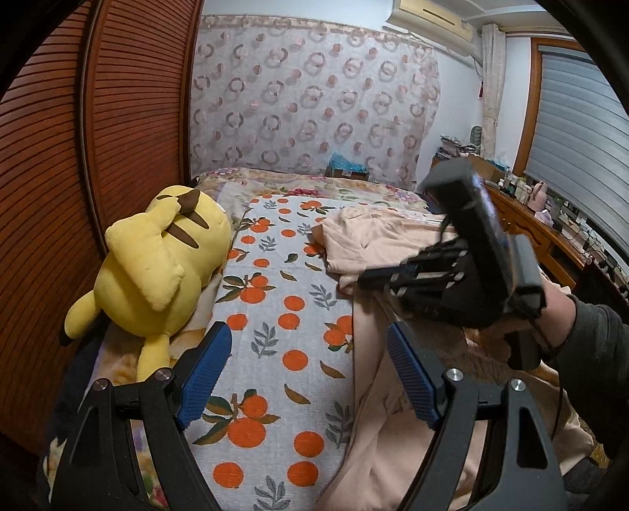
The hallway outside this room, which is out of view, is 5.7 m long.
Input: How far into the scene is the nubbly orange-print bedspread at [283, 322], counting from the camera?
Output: 218 mm
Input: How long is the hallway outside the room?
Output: 5.7 m
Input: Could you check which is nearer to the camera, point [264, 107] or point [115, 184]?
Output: point [115, 184]
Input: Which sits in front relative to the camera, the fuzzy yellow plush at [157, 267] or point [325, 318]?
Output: point [325, 318]
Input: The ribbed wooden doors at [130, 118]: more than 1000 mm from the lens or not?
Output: no
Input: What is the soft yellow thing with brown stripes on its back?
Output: It is a plush toy.
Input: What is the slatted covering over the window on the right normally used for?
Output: It is used to block light and give privacy.
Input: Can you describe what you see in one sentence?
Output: A bedroom with a bed covered in an orange-fruit print, a yellow plush toy lying on its left side, a crumpled beige cloth on its right, and a person's hand holding a black gripper device.
